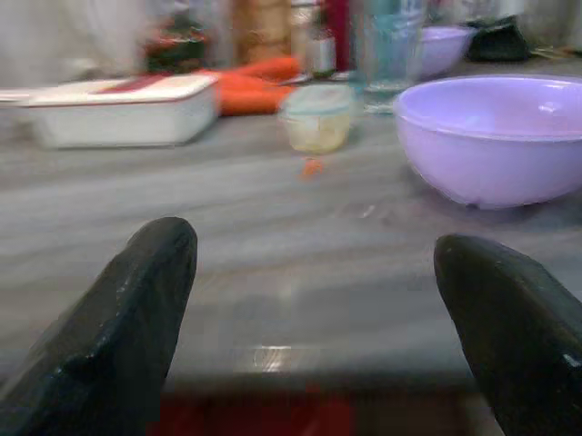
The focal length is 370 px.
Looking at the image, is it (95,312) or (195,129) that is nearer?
(95,312)

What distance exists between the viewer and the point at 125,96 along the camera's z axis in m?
0.365

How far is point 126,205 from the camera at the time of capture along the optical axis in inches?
11.18

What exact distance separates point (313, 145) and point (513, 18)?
0.521 meters

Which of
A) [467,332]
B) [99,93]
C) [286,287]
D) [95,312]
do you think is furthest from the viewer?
[99,93]

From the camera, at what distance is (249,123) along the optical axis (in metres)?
0.436

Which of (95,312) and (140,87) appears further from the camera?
(140,87)

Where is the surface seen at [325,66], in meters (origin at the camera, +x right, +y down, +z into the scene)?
(0.052, -0.250, 0.611)

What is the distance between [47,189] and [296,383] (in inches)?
11.54

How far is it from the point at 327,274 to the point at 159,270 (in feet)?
0.443

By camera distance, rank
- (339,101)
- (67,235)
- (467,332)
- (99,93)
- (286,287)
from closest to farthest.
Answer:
(467,332) < (286,287) < (67,235) < (339,101) < (99,93)

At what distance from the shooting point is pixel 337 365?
0.152 meters

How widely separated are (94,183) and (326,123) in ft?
0.695

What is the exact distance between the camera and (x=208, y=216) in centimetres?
26.1

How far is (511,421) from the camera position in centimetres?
6.9

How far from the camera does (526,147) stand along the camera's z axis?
0.182m

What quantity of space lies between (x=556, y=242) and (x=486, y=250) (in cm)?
16.3

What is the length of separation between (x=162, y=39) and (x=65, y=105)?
233 mm

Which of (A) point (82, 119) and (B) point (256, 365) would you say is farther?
(A) point (82, 119)

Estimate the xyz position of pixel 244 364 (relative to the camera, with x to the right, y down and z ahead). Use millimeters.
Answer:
(-21, 63, 156)

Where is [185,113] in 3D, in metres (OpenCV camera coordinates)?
(-0.112, -0.106, 0.379)

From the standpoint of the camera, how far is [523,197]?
8.18 inches

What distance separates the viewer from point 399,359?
0.499ft
